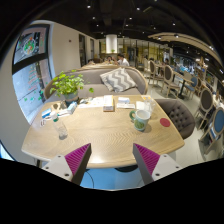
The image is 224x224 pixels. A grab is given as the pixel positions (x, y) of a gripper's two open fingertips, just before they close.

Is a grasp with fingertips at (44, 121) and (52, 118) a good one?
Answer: No

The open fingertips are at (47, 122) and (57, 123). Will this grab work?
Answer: No

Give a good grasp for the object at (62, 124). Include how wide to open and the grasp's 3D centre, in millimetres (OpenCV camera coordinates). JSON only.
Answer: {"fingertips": [[50, 119], [59, 116]], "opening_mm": 60, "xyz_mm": [-304, 32, 391]}

